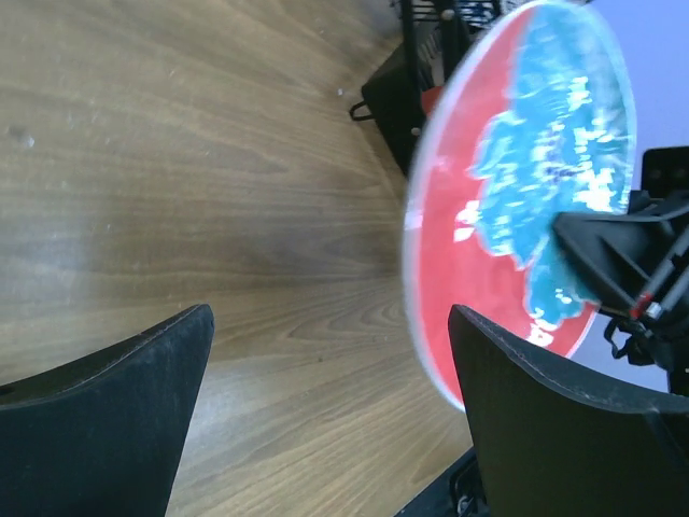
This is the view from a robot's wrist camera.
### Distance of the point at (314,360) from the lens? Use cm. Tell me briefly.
The estimated depth of the point at (314,360) from the camera is 33.5 cm.

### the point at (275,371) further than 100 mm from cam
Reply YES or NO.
YES

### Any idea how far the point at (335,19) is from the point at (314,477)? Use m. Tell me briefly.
Measured in 3D, the distance from the point at (335,19) to the point at (314,477) is 0.420 m.

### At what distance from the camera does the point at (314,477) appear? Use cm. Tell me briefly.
Relative to the camera, the point at (314,477) sits at a depth of 31.8 cm.

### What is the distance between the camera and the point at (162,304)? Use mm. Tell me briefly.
In this image, the depth of the point at (162,304) is roughly 243 mm.

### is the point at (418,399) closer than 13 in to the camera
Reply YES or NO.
NO

